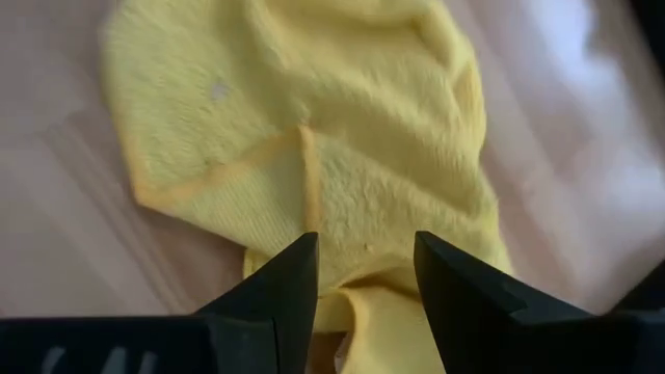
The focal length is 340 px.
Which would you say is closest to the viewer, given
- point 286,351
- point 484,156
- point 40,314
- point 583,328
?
point 583,328

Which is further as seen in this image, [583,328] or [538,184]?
[538,184]

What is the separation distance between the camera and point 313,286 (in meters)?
0.092

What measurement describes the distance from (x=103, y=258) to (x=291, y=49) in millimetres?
125

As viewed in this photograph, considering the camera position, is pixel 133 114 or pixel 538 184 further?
pixel 538 184

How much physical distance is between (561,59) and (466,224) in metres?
0.125

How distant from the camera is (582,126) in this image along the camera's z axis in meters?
0.204

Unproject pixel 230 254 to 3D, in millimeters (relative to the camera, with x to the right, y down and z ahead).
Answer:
(-49, 31, 158)

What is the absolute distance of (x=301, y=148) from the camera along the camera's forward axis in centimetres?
15.3

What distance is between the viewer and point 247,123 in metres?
0.156

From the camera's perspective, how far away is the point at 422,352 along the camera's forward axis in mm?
163

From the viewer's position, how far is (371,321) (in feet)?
0.510

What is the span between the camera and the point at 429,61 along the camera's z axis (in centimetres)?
15.5

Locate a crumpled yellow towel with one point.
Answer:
(343, 156)

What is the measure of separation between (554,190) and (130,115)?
0.230 meters

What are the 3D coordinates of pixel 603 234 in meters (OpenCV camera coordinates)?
(0.171, 0.029, 0.212)

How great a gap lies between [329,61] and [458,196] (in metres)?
0.086

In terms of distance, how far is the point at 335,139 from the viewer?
154 mm
